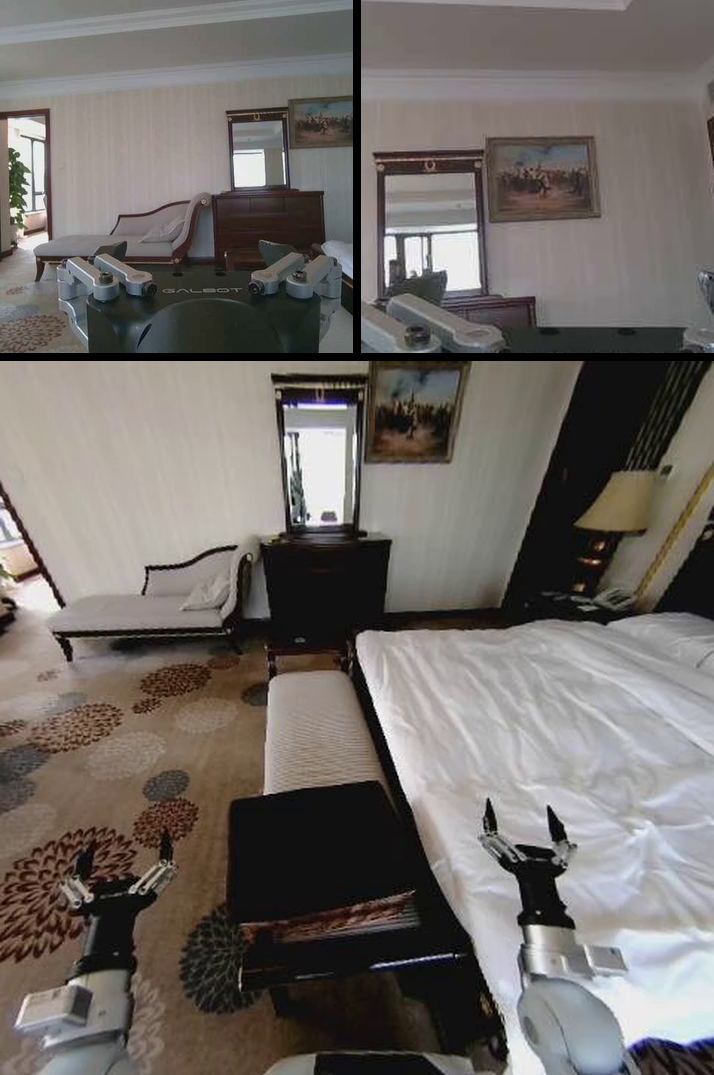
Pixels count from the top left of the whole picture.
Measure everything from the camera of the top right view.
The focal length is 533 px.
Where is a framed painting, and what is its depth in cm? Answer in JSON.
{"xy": [541, 176], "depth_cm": 377.4}
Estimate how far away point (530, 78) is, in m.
3.91
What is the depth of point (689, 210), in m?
3.96
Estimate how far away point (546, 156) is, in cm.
382.0
